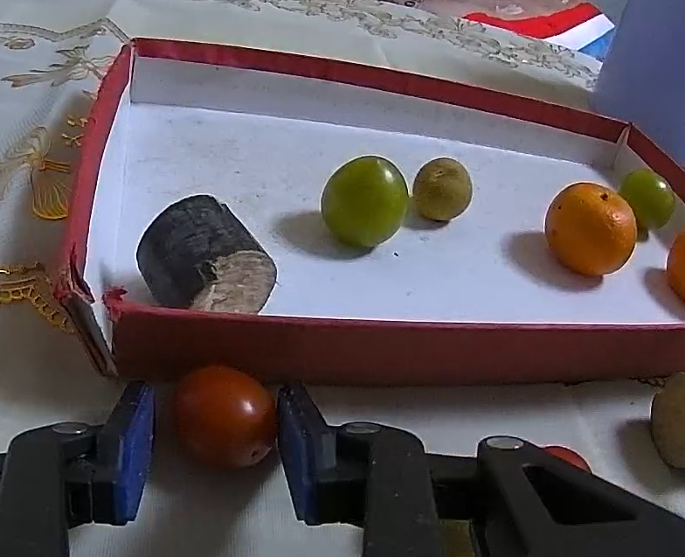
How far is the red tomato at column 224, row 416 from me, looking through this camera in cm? 14.1
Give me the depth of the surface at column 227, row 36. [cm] 42.9
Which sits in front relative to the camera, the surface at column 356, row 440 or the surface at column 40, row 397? surface at column 356, row 440
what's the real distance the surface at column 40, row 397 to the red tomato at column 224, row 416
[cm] 5.4
